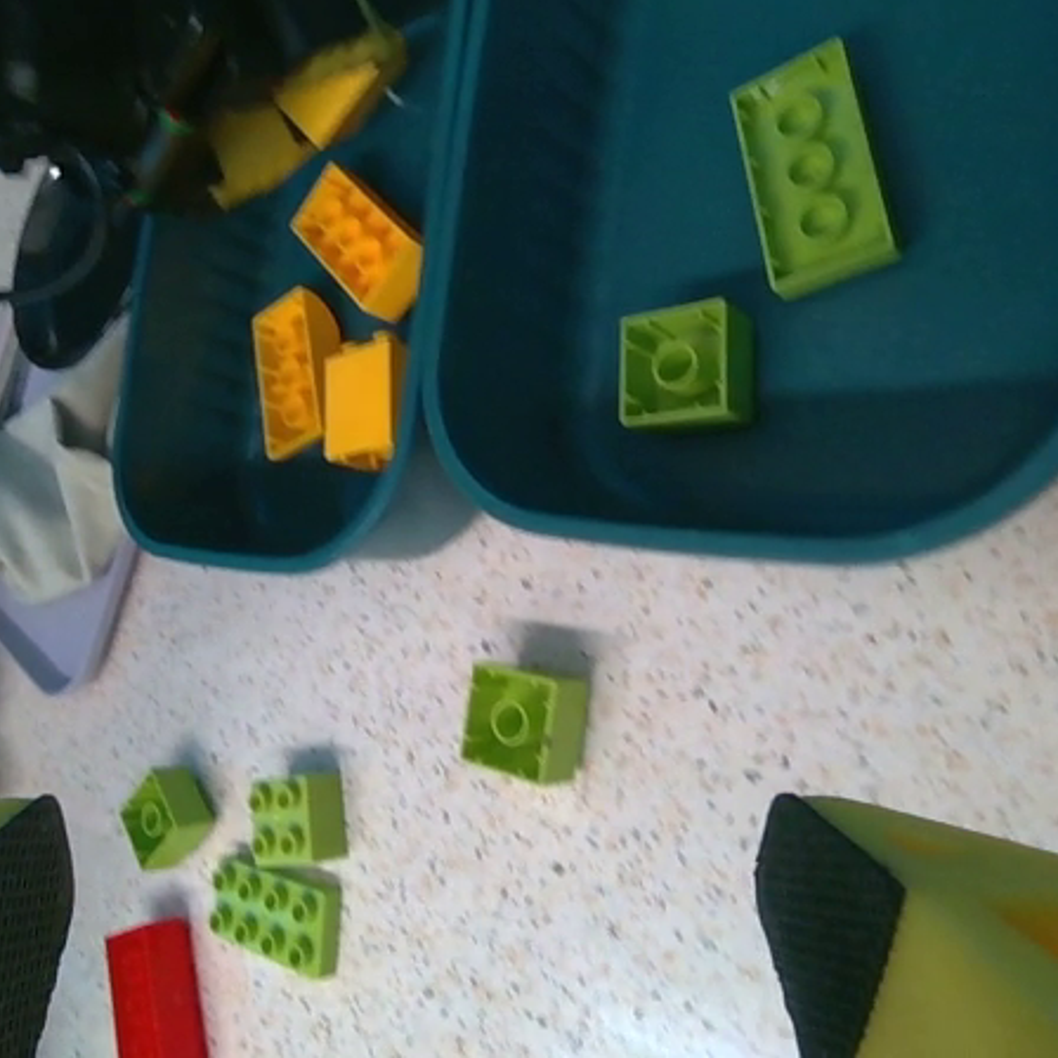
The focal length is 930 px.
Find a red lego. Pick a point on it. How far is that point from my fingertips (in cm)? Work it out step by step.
Where the fingertips would meet: at (414, 844), depth ~ 9.3 cm
Red lego: at (152, 974), depth ~ 37.9 cm
Forward = object depth - fingertip depth = 37.9 - 9.3 = 28.6 cm
Right of the fingertips ~ -10.4 cm
Down from the fingertips ~ 16.1 cm
Distance = sqrt(forward**2 + right**2 + down**2) = sqrt(28.6**2 + (-10.4)**2 + 16.1**2) = 34.4 cm
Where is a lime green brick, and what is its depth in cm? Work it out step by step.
Pixel: (168, 815)
Edge pixels: (147, 777), (186, 855)
Size in pixels = sqrt((186 - 147)**2 + (855 - 777)**2) = 87 px
Real size ~ 3.7 cm
Distance from the camera = focal length * real size / size in pixels = 930 * 3.7 / 87 = 39.6 cm
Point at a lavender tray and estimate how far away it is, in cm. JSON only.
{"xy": [57, 643], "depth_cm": 50.7}
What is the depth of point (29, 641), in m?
0.526
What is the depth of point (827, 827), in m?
0.079
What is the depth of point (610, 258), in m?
0.304
